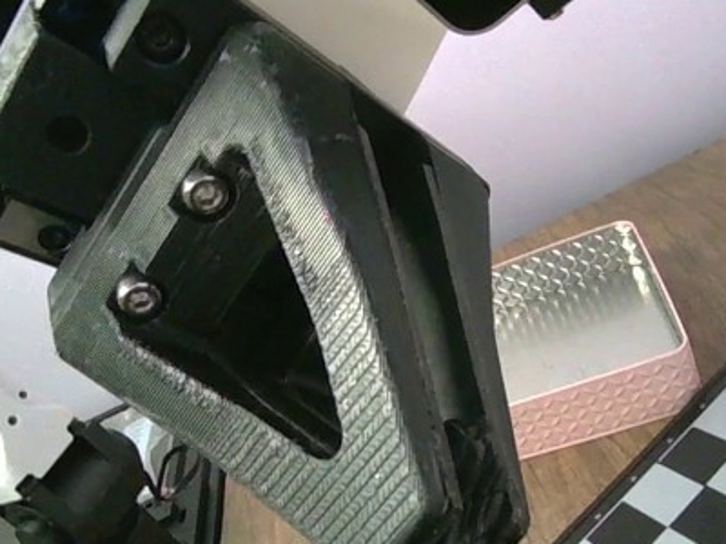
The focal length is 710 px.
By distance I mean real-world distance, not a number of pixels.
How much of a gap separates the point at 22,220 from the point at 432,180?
7.5 centimetres

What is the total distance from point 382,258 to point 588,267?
511mm

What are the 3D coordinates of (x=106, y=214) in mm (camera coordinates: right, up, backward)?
(-44, 9, -124)

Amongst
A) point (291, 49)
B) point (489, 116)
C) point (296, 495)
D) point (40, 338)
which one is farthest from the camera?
point (40, 338)

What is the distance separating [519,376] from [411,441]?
0.467 m

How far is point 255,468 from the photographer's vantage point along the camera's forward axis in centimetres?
9.5

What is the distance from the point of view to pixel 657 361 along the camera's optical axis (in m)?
0.415

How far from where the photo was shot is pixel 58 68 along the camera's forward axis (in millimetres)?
118

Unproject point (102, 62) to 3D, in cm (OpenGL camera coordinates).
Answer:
(-4.2, 3.4, -12.0)

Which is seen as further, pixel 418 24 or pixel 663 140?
pixel 663 140

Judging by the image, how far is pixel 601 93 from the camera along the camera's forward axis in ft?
2.364

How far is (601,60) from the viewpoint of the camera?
2.318ft

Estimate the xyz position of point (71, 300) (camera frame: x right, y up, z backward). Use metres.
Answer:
(-0.050, -0.005, -0.124)

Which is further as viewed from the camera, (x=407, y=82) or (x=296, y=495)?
(x=407, y=82)

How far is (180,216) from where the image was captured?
114 mm

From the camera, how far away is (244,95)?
107mm

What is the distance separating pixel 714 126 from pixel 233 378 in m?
0.767

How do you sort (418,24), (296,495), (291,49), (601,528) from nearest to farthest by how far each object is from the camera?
(296,495), (291,49), (418,24), (601,528)

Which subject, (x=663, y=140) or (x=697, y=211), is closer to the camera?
(x=697, y=211)

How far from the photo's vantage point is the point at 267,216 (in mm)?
117

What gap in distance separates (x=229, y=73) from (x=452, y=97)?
624mm

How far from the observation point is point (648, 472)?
39.1cm

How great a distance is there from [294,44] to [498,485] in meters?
0.073
